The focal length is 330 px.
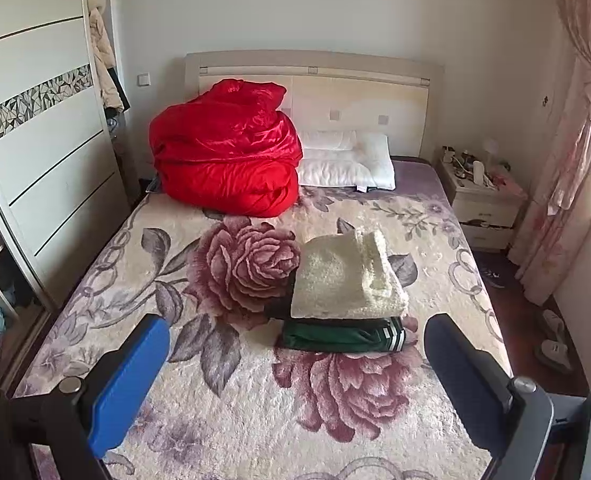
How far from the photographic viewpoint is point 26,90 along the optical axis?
2.901ft

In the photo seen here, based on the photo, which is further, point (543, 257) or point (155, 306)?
point (543, 257)

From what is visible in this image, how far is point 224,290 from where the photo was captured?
0.91 metres

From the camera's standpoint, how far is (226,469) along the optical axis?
53.9cm

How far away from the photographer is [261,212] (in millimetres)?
1121

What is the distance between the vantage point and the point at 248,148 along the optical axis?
1075 mm

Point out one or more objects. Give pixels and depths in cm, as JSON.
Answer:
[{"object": "white pillow", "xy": [344, 164], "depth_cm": 129.9}, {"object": "bed", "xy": [240, 435], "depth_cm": 60.0}, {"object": "cream knitted garment", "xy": [347, 281], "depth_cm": 76.4}, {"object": "wardrobe", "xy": [27, 100], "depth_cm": 91.1}, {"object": "red quilt", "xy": [227, 153], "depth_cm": 106.6}, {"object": "rose-patterned blanket", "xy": [336, 393], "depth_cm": 68.5}]

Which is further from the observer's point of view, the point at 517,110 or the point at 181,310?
the point at 517,110

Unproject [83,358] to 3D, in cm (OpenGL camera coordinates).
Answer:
(-56.9, -33.1, -71.1)

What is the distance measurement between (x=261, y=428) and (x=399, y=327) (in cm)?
38.5

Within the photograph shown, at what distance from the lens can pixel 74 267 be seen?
1399 millimetres

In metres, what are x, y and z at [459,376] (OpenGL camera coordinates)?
(0.057, -0.049, -0.098)

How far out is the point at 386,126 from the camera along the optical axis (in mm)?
1528

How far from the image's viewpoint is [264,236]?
42.80 inches

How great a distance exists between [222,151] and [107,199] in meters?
1.02

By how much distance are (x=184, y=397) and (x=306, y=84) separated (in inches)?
55.27

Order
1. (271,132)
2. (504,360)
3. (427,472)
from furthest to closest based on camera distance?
1. (271,132)
2. (504,360)
3. (427,472)

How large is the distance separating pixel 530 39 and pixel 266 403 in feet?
6.23
